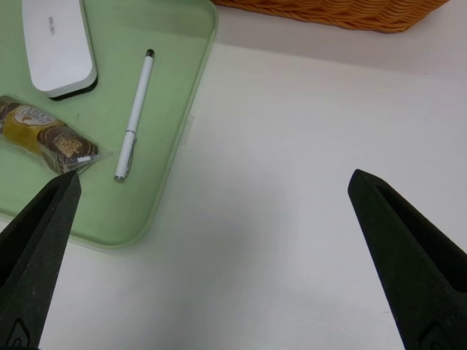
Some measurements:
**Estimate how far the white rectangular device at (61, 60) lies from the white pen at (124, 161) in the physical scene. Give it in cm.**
11.8 cm

